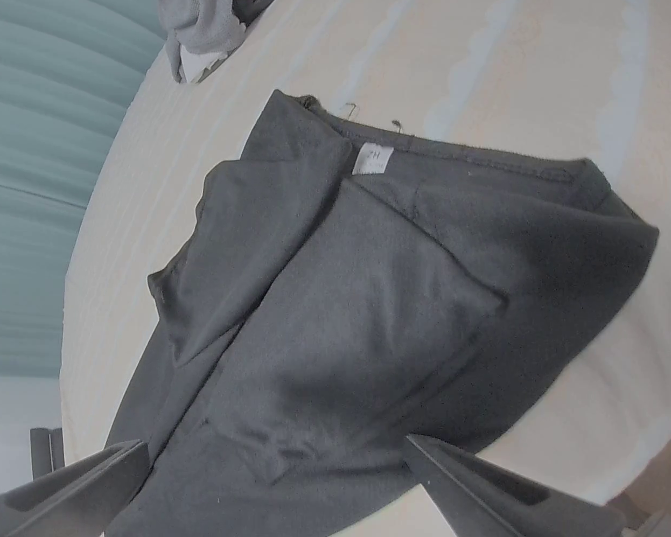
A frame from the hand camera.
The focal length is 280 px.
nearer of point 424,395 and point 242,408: point 424,395
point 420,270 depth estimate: 11.4 cm
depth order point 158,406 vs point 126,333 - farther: point 126,333
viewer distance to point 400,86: 15.4 cm
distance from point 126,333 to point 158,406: 16.7 cm
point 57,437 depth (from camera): 115.4 cm
